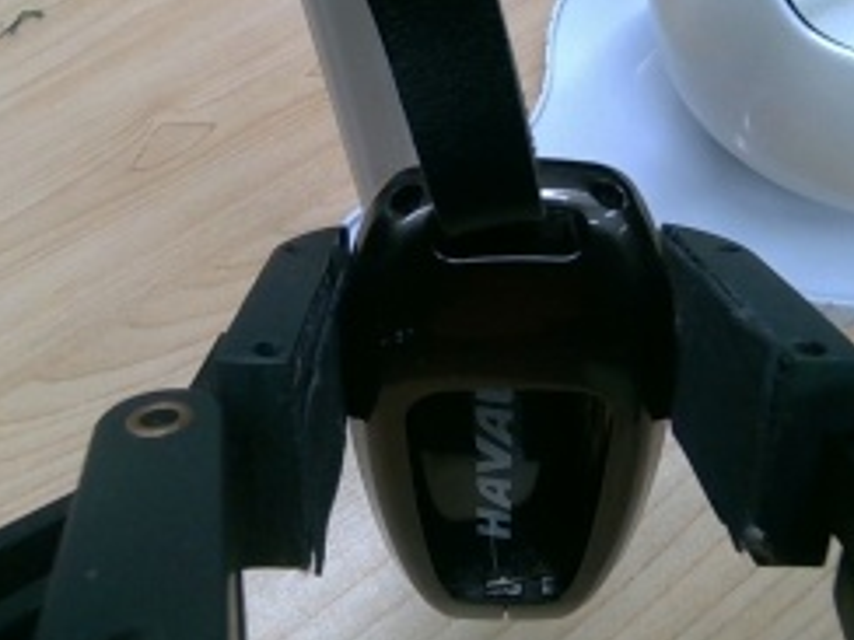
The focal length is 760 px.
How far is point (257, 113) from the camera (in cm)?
26.1
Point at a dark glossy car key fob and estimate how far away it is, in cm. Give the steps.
Location: (505, 323)
Endpoints: (349, 400), (670, 382)
Size in the image = sqrt((670 - 349)^2 + (400 - 382)^2) = 322 px
Real size: about 3.9 cm
Distance = focal length * real size / size in the image = 760 * 3.9 / 322 = 9.2 cm
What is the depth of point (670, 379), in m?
0.09
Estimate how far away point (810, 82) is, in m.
0.16
